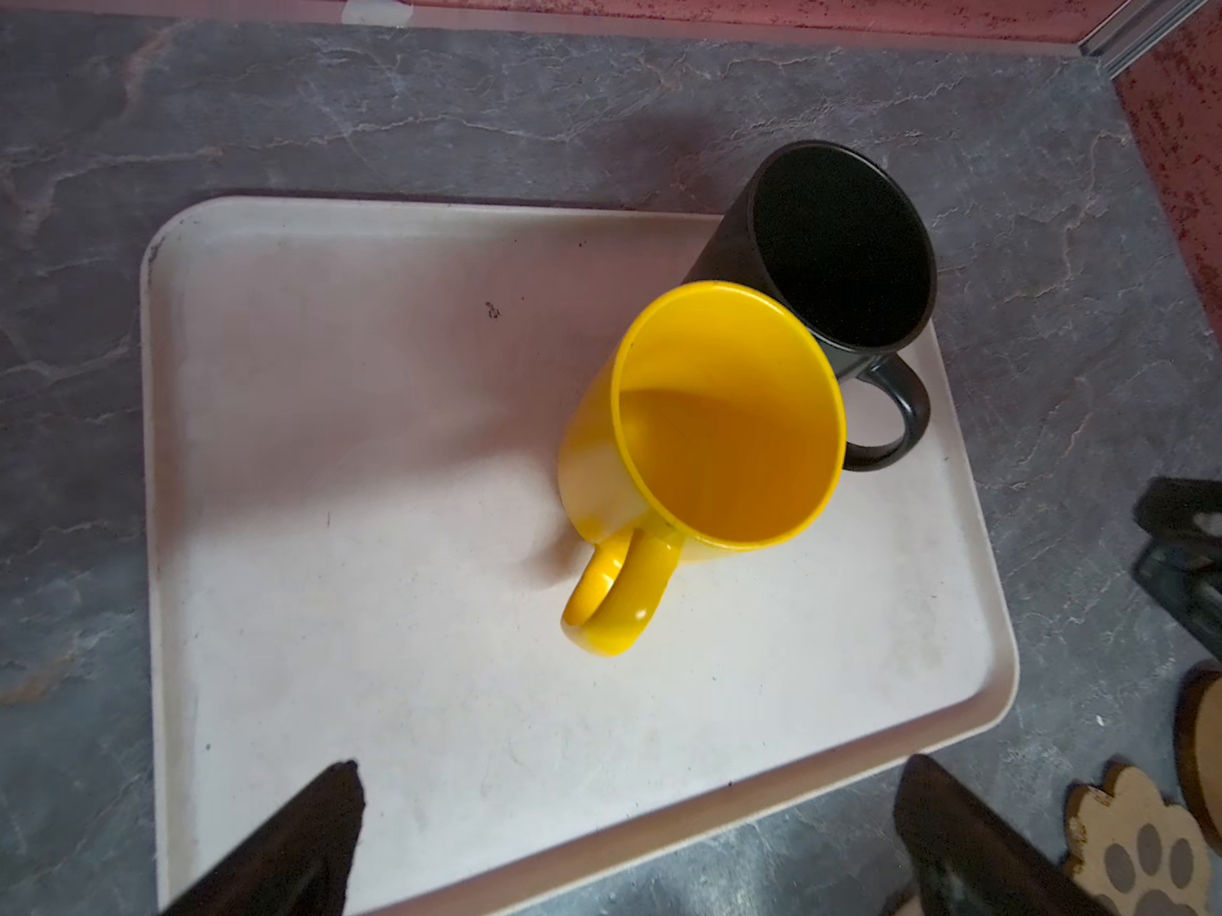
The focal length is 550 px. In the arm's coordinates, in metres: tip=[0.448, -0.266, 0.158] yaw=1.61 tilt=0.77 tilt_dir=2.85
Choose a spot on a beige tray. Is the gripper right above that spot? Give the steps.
Beige tray: pixel (364, 501)
Spot straight below the gripper: (521, 701)
Gap right in the image ≈ -0.066 m
Gap up in the image ≈ 0.075 m
Image right, in the arm's axes = (cos(yaw), sin(yaw)) = (cos(1.61), sin(1.61)) = (-0.039, 0.999)
Image up, in the arm's axes = (-sin(yaw), cos(yaw)) = (-0.999, -0.039)
Move = gap right · image right + gap up · image up = -0.066 · (-0.039, 0.999) + 0.075 · (-0.999, -0.039) = (-0.072, -0.069) m
Target = tip + move = (0.448, -0.266) + (-0.072, -0.069) = (0.376, -0.335) m
Distance to move = √((-0.072)² + (-0.069)²) = 0.100 m
Lined up (within 0.02 m)? 0.100 ≥ 0.02, so no
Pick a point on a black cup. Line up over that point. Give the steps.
Black cup: pixel (841, 250)
Spot straight below the gripper: (521, 701)
Gap right in the image ≈ 0.120 m
Gap up in the image ≈ 0.173 m
Image right, in the arm's axes = (cos(yaw), sin(yaw)) = (cos(1.61), sin(1.61)) = (-0.039, 0.999)
Image up, in the arm's axes = (-sin(yaw), cos(yaw)) = (-0.999, -0.039)
Move = gap right · image right + gap up · image up = 0.120 · (-0.039, 0.999) + 0.173 · (-0.999, -0.039) = (-0.178, 0.113) m
Target = tip + move = (0.448, -0.266) + (-0.178, 0.113) = (0.270, -0.153) m
Distance to move = √((-0.178)² + 0.113²) = 0.211 m
Lined up before the move (within 0.02 m)? 0.211 ≥ 0.02, so no
